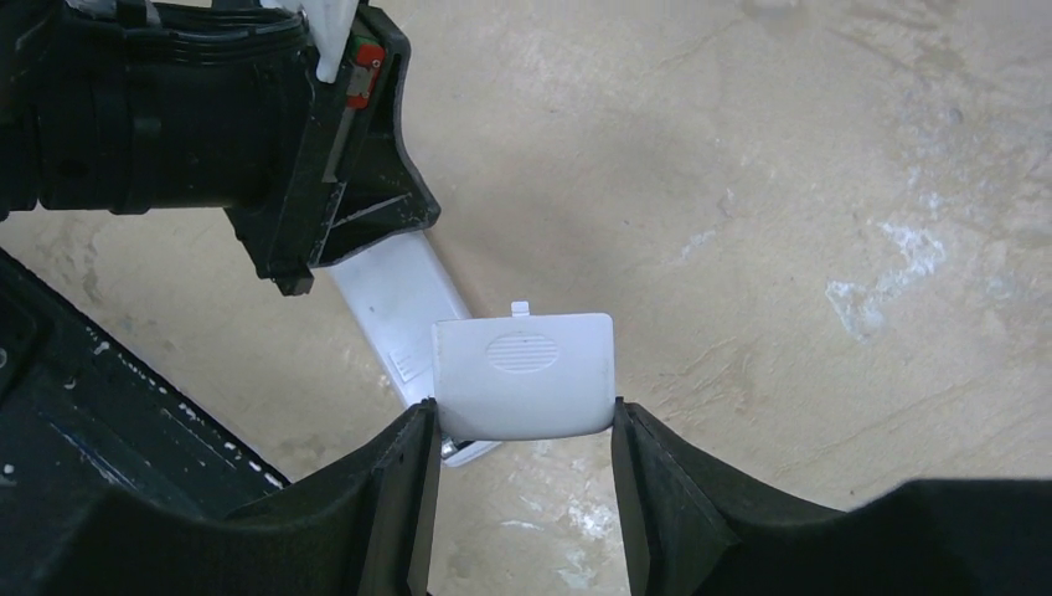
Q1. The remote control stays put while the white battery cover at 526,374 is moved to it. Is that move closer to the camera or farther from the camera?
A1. Farther.

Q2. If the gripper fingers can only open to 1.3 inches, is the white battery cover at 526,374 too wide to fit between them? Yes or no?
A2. Yes.

